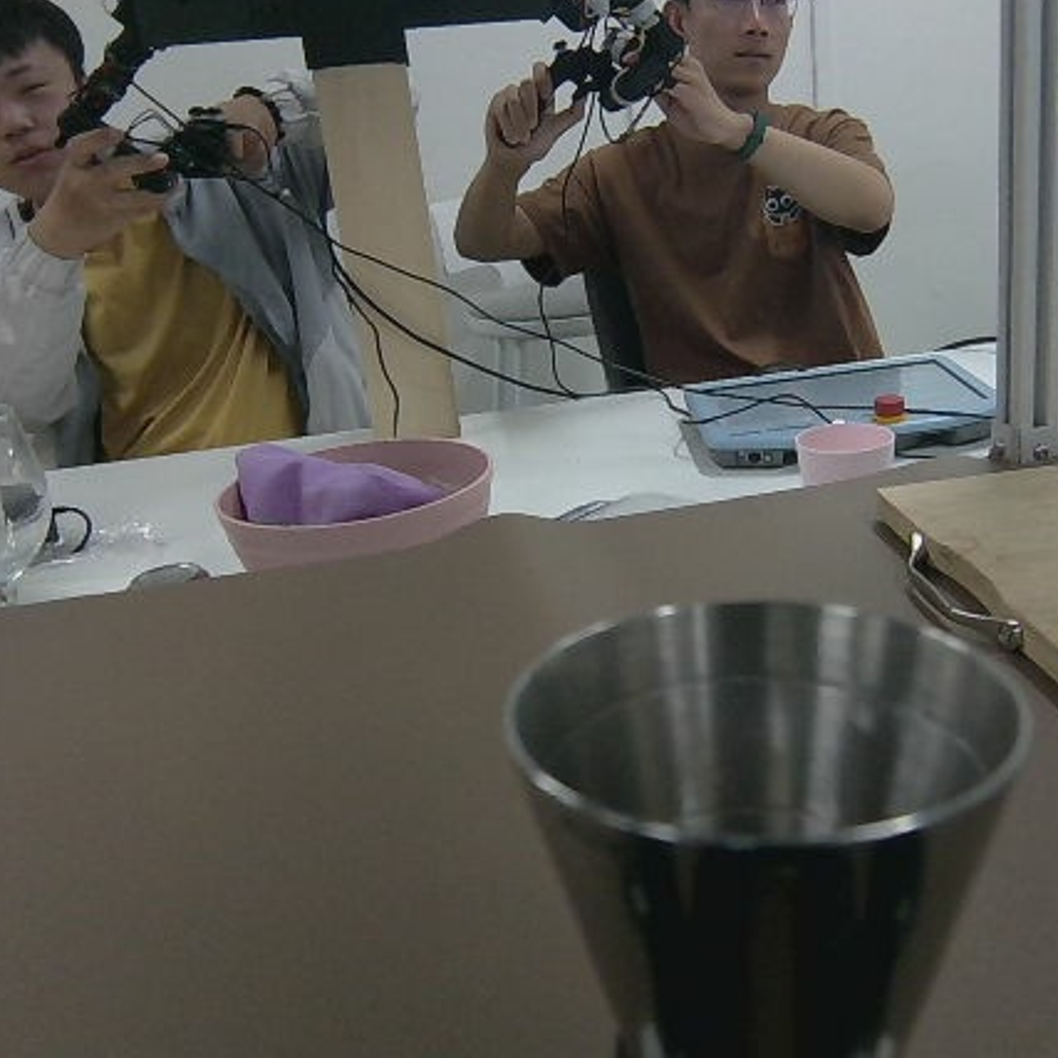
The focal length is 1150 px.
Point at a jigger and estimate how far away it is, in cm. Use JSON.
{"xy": [766, 784], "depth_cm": 17.1}
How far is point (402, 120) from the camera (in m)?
1.170
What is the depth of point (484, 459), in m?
0.865
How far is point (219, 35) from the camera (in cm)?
111.8
